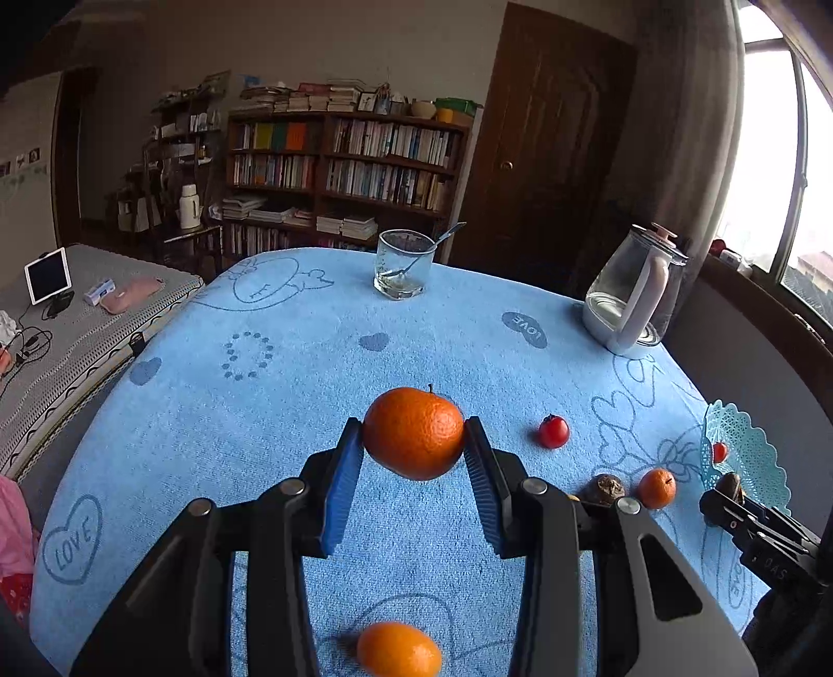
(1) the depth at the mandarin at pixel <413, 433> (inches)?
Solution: 4.1 in
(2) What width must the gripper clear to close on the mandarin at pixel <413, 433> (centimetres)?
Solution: 3.7 cm
